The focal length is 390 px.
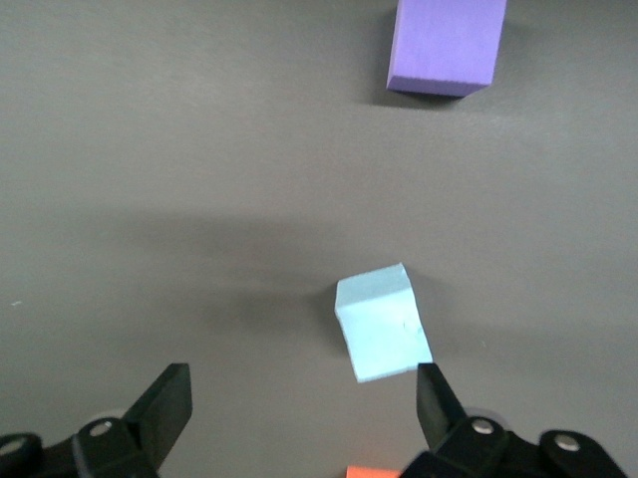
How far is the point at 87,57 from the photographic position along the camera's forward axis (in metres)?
0.316

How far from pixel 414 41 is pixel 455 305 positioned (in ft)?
0.692

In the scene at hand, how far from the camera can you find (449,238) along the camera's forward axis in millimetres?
320

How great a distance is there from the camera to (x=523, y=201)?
307mm

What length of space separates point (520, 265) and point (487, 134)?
0.111 metres

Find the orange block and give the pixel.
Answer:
(378, 472)

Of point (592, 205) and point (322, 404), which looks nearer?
point (592, 205)

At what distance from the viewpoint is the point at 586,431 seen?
1.136 ft

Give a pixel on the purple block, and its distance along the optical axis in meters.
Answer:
[446, 45], 0.236 meters

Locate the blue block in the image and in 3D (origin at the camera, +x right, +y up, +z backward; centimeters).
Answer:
[383, 322], at (4.3, -5.6, -26.7)

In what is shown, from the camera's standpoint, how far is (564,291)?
320mm

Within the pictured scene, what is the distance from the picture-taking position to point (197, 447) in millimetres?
393

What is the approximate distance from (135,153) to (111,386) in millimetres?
236

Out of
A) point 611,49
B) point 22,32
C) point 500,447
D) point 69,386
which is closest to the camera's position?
point 500,447

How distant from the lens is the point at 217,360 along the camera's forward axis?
1.207 feet

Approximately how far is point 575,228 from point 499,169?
79mm

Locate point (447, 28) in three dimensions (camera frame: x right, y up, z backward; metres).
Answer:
(0.077, 0.130, -0.234)

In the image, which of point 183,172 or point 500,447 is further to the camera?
point 183,172

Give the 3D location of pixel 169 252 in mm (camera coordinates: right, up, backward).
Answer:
(-137, -11, -348)

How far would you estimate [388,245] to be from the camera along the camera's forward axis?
1.070 feet
